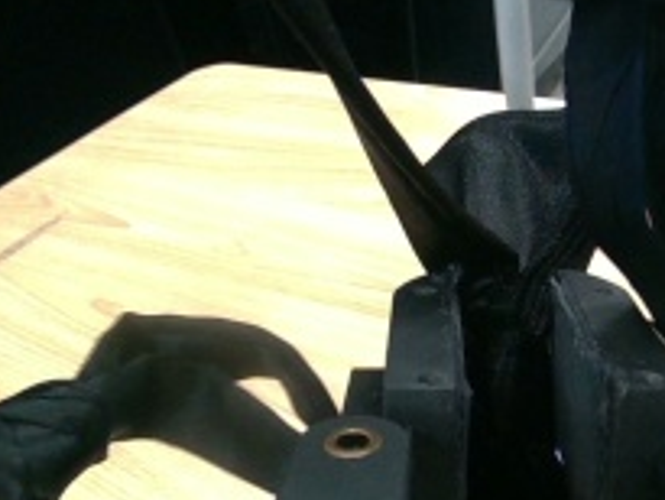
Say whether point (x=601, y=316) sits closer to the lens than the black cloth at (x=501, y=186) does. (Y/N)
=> Y
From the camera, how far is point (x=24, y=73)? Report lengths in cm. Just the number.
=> 112.8
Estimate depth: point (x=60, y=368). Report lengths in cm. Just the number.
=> 32.4
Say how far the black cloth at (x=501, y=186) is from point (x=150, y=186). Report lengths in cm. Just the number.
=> 36.0
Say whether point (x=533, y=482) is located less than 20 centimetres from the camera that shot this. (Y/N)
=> Y
